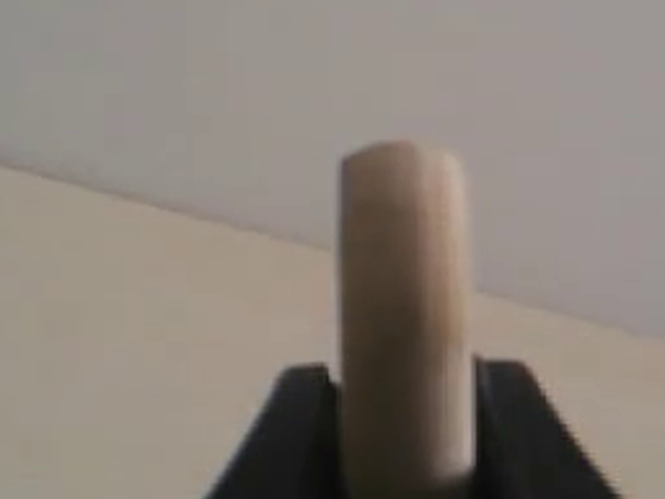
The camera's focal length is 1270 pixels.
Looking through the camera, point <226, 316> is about 0.447 meters away.
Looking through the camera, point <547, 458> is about 0.097 meters away.
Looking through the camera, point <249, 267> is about 0.479 meters away.
